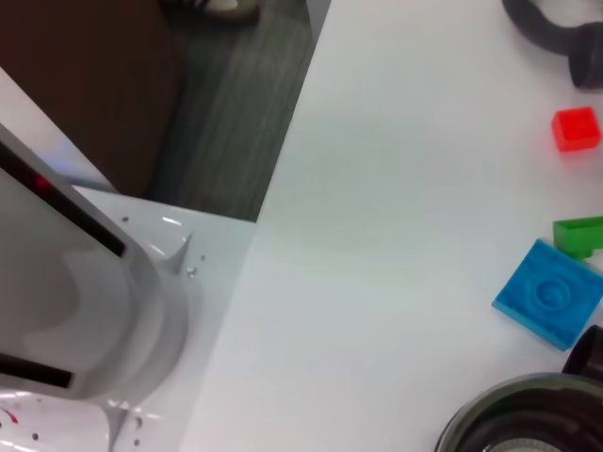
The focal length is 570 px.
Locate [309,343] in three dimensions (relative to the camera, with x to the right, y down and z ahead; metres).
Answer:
(0.001, 0.048, 0.238)

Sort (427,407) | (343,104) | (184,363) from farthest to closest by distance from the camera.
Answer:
(184,363) > (343,104) > (427,407)

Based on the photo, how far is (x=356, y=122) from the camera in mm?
276

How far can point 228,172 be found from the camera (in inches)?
43.99

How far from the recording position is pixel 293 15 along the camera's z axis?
1235 mm

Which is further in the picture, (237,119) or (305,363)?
(237,119)

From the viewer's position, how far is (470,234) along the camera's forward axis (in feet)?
0.81

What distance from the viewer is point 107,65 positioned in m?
0.87

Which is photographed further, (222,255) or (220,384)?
(222,255)

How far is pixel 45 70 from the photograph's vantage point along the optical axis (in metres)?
0.71

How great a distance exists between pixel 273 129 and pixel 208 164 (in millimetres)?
146

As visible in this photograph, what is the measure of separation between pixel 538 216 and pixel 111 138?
2.569ft

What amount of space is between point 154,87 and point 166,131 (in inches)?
4.17

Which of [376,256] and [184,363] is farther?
[184,363]

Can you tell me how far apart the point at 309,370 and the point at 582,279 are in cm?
11.3

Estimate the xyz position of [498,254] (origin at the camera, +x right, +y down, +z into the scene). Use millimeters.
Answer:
(81, 11, 242)

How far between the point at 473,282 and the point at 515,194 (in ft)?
0.15

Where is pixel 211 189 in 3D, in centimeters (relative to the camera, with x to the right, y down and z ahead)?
(-18.6, -7.6, 110.6)

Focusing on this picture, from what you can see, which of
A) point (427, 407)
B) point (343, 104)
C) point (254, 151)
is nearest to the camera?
point (427, 407)

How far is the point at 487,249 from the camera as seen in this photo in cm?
24.4

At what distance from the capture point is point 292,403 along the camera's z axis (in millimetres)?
230

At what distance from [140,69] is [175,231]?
38.7cm

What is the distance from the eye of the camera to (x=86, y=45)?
0.80 m
